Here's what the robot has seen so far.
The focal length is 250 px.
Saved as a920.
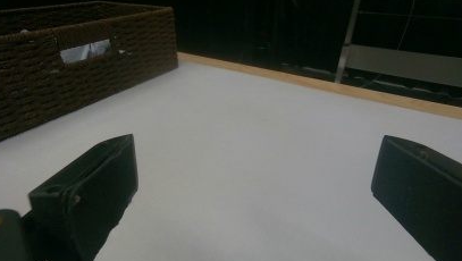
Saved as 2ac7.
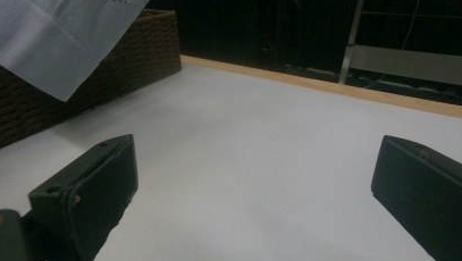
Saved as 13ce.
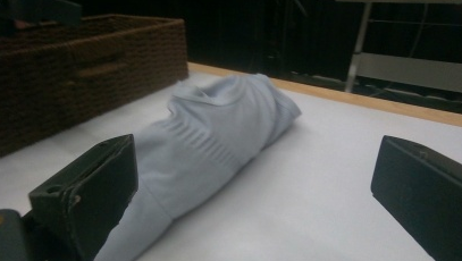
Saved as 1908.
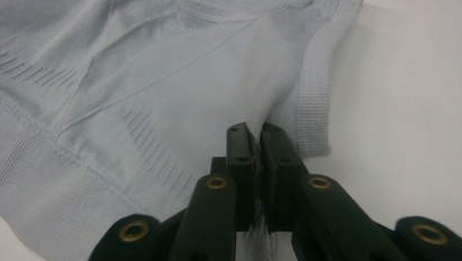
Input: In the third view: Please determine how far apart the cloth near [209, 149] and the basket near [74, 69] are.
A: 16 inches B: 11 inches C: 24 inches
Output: B
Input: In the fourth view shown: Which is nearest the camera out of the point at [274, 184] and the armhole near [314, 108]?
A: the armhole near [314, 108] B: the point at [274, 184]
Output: B
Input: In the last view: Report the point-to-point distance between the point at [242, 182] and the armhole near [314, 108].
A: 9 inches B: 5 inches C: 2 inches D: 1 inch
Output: C
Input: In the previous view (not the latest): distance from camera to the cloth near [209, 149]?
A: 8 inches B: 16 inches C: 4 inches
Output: A
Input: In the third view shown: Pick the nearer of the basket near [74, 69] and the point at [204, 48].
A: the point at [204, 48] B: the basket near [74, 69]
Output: B
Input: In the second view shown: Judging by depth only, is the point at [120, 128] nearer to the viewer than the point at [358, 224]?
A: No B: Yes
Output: A
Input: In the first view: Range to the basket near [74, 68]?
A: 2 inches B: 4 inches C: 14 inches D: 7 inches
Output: C
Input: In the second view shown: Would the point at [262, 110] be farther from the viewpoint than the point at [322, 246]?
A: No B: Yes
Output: B
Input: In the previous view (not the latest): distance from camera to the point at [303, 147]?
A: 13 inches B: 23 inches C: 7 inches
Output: A
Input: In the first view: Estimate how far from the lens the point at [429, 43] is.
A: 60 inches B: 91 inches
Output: A
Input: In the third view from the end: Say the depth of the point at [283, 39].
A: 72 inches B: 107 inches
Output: A
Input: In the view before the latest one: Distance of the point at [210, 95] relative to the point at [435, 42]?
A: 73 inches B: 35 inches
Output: A
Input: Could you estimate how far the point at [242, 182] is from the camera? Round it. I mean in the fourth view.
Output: 3 inches
